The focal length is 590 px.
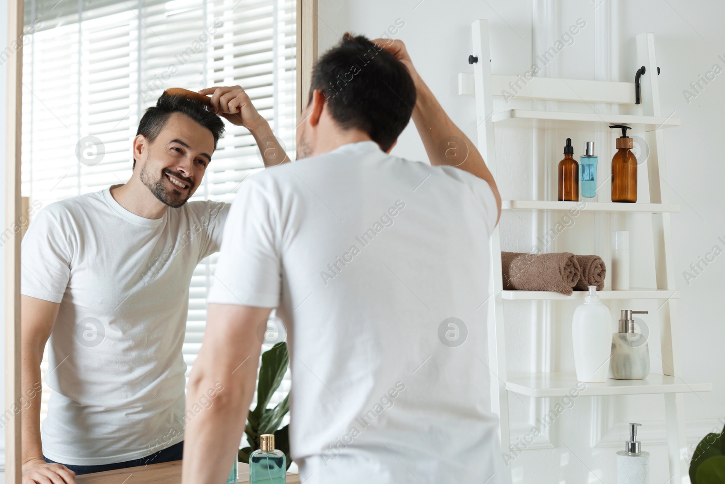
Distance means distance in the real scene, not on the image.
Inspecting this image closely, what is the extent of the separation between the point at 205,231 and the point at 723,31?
157cm

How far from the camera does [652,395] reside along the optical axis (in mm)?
1594

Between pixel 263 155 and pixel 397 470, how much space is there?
625 millimetres

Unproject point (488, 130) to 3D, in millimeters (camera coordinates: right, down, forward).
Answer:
(305, -269, 1419)

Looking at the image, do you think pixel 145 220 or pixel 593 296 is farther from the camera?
pixel 593 296

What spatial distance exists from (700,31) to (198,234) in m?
1.52

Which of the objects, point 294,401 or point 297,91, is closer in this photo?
point 294,401

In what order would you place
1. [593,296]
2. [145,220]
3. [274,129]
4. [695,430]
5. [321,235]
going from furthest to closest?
[695,430]
[593,296]
[274,129]
[145,220]
[321,235]

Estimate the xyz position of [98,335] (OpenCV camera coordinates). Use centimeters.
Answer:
(-39, 14, 86)

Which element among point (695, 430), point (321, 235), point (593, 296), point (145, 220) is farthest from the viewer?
point (695, 430)

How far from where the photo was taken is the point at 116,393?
87cm

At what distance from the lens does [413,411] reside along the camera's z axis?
67 centimetres

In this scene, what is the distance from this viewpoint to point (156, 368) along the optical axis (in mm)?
897

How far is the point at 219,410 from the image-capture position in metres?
0.64

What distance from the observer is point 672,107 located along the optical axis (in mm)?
1632

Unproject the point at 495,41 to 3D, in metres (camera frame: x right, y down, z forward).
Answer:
(0.34, -0.52, 1.51)

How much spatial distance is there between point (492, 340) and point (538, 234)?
1.00 ft

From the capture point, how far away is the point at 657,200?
154 centimetres

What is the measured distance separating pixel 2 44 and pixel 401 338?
74 centimetres

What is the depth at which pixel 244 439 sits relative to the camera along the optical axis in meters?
1.07

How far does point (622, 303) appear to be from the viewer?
5.19 feet

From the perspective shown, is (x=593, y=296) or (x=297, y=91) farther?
(x=593, y=296)

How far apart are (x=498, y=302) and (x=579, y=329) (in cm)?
20
